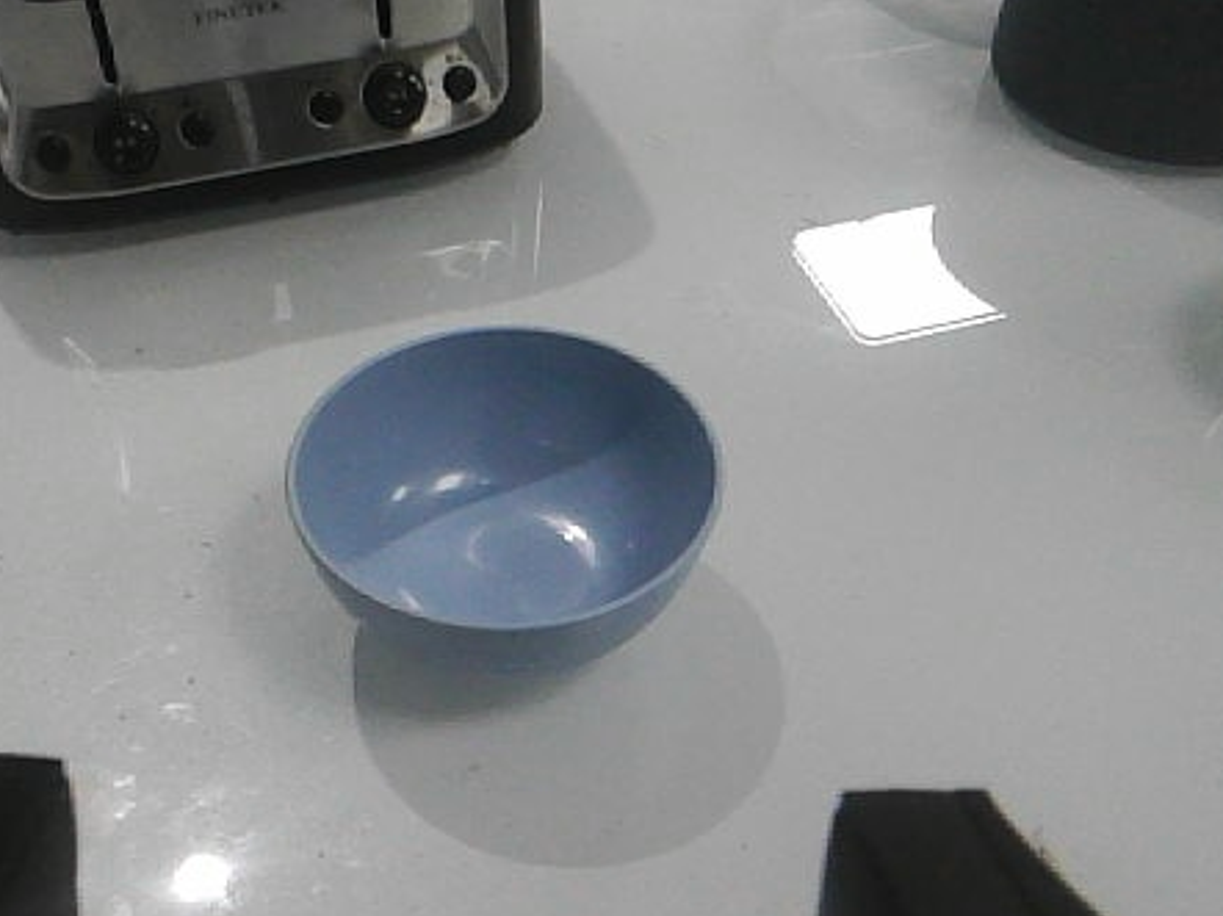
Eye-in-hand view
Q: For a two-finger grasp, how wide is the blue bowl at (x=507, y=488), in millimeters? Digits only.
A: 131
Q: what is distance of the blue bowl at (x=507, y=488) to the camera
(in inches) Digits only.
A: 18.9
